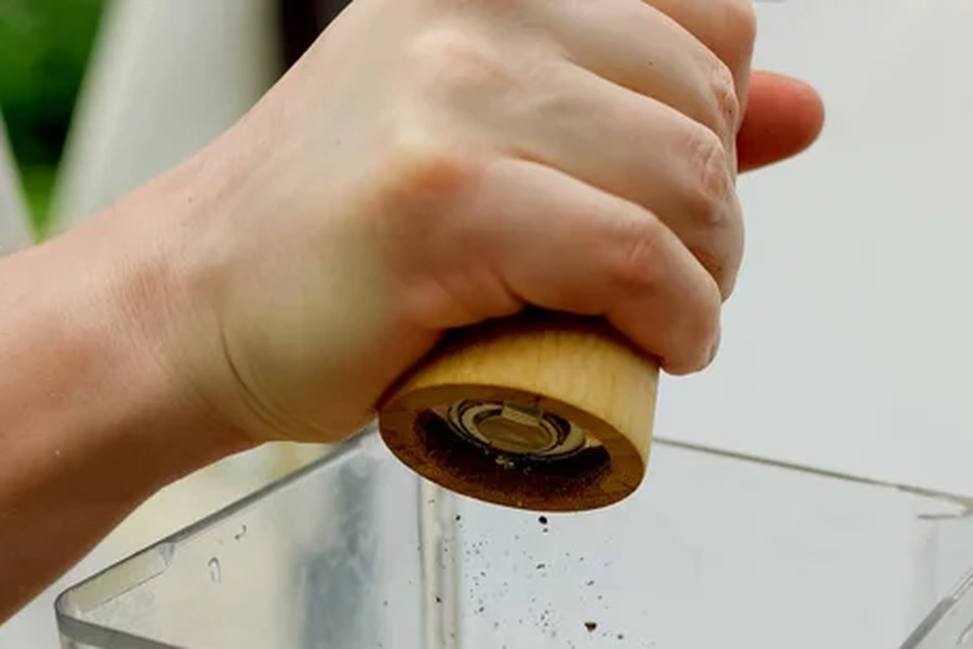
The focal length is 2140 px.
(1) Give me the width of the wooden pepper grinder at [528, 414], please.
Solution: 5.8 centimeters
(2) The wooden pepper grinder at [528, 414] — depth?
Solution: 45.7 centimeters
